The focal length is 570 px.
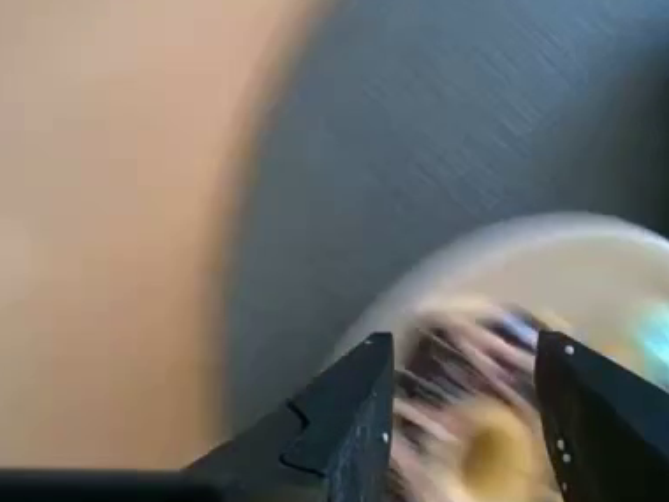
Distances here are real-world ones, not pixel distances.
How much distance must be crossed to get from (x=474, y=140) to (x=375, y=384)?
0.437ft

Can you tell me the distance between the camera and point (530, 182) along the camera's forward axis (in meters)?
0.20

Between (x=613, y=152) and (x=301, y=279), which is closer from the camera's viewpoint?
(x=301, y=279)

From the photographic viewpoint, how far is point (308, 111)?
177 mm

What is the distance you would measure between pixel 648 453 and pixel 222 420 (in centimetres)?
12.6

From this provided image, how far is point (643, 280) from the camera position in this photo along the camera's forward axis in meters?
0.18

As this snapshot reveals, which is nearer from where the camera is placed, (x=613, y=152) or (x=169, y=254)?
(x=169, y=254)

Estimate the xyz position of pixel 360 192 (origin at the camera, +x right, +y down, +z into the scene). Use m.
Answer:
(0.008, -0.018, 0.179)

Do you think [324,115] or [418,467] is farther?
[324,115]

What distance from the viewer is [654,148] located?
8.58 inches

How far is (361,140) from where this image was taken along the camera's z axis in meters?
0.18

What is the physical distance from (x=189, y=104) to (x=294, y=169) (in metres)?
0.04

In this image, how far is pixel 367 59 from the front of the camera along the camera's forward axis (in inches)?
7.23

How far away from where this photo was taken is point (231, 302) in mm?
166

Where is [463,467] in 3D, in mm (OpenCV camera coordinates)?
(35, 58, 149)

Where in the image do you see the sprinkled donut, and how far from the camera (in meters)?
(470, 418), 0.150 meters

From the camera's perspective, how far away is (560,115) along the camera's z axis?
205 millimetres

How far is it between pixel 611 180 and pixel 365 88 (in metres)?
0.10
